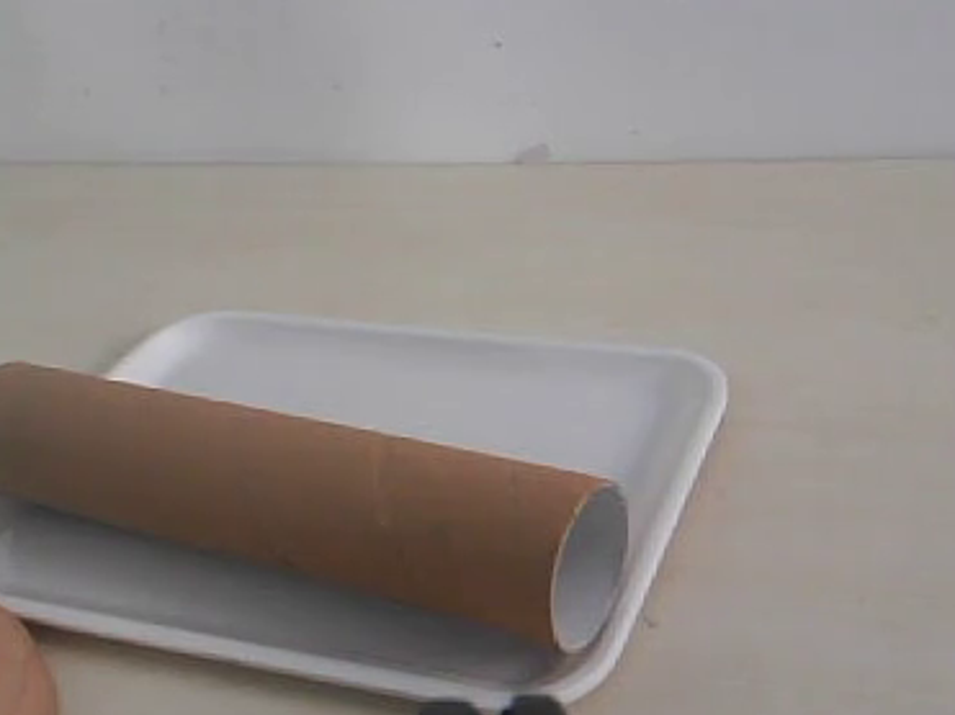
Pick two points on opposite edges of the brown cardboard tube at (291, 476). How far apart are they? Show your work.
Actual span ≈ 4.8 cm
Endpoints: (267, 564), (307, 421)
Span in the image = √((307 − 267)² + (564 − 421)²) = 148 px
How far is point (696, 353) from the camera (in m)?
0.526
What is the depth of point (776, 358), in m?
0.514
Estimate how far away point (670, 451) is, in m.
0.458
